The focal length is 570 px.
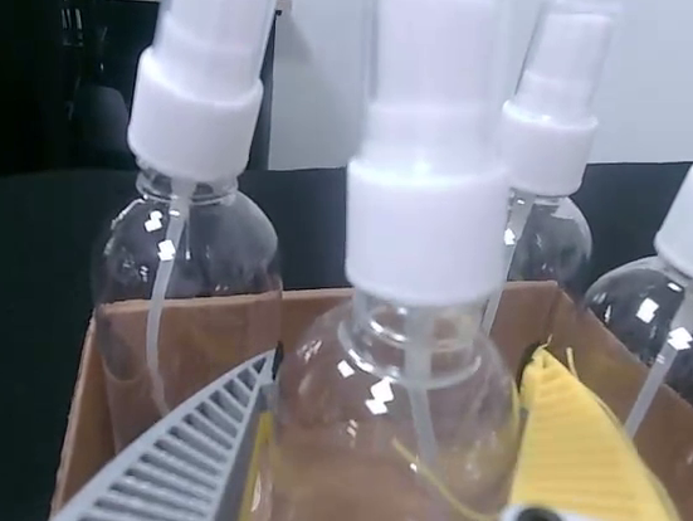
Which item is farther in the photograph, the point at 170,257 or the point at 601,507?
the point at 170,257

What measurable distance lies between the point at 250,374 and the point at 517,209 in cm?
7.0

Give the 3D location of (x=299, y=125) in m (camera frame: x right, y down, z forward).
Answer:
(-0.156, -0.452, 1.907)

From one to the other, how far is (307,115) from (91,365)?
1.820m

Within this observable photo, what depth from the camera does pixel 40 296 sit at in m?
0.255

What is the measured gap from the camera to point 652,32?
789 mm

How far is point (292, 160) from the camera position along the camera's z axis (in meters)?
1.987

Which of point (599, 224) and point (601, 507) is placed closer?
point (601, 507)

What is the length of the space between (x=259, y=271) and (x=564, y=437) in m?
0.063

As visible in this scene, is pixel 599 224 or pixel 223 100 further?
pixel 599 224

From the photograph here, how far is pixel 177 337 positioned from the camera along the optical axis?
0.112 m

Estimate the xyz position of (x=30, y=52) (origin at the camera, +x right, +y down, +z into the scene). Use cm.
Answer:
(-31.0, -20.5, 55.9)

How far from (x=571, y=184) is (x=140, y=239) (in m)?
0.093

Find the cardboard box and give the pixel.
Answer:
(304, 313)

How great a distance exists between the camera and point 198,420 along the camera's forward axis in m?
0.098

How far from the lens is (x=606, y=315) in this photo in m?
0.114

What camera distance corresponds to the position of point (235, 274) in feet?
0.364

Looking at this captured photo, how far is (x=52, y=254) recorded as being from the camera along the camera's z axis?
284 mm
